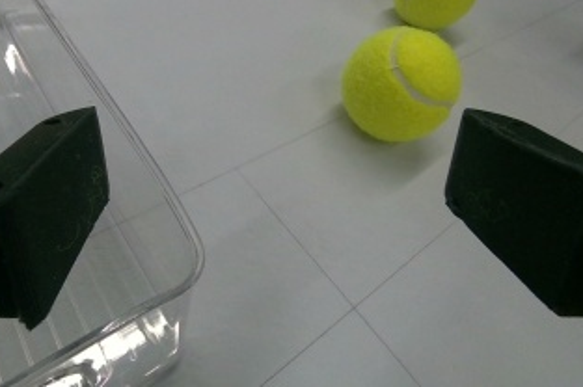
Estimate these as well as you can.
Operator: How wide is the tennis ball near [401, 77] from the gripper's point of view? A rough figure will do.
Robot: approximately 62 mm
